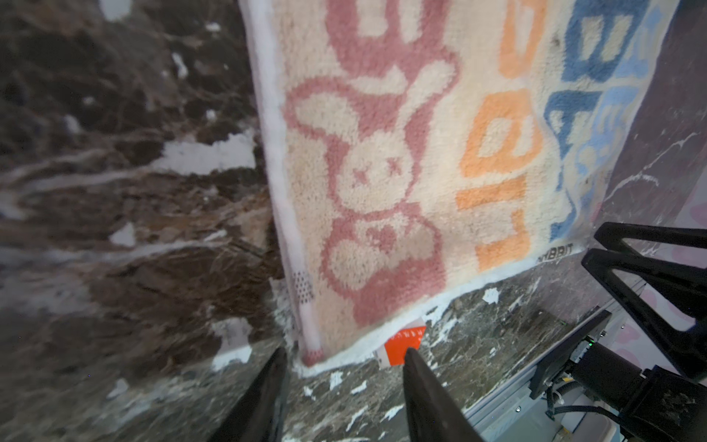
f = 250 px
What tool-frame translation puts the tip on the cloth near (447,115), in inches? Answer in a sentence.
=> For the jaws to reach the cloth near (447,115), they need to travel 1.6 inches right, 3.1 inches up and 1.5 inches forward.
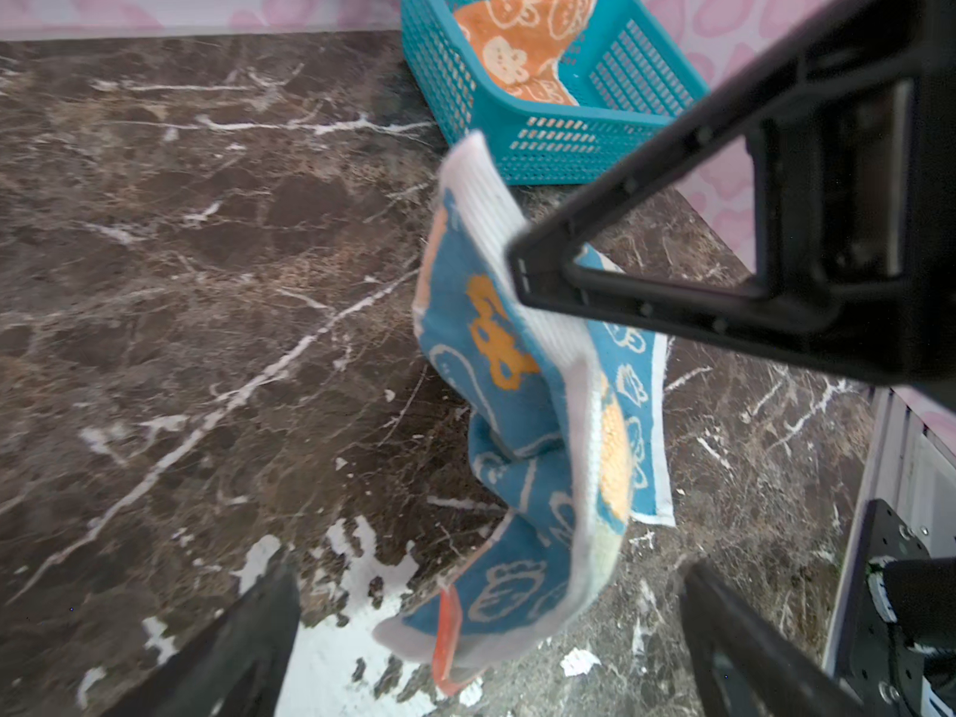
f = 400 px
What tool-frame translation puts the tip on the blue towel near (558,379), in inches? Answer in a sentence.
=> For the jaws to reach the blue towel, they need to travel 0.9 inches right, 1.2 inches up and 1.5 inches forward.
